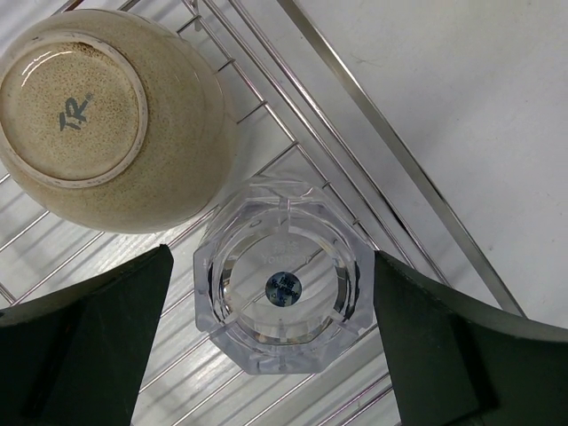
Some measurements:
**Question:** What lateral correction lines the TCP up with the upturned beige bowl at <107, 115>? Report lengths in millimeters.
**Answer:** 64 mm to the left

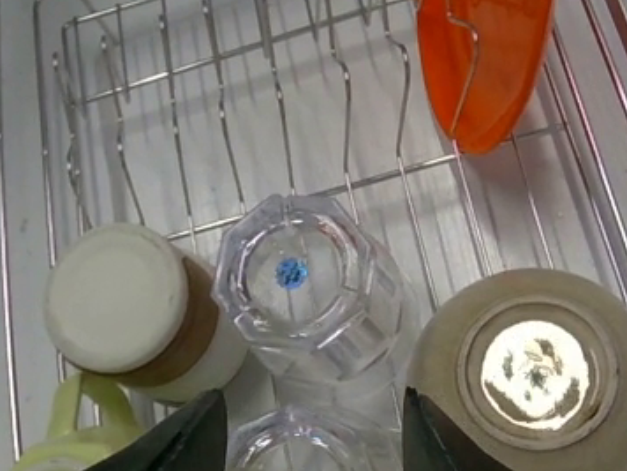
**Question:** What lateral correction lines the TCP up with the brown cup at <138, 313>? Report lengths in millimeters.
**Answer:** 76 mm to the left

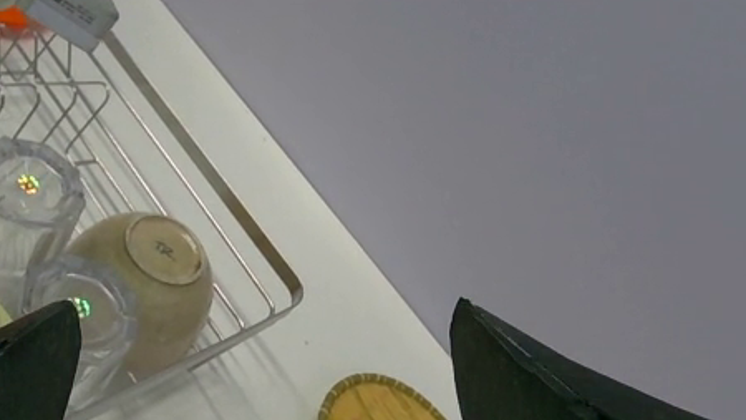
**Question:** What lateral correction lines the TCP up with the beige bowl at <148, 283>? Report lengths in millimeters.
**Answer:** 83 mm to the left

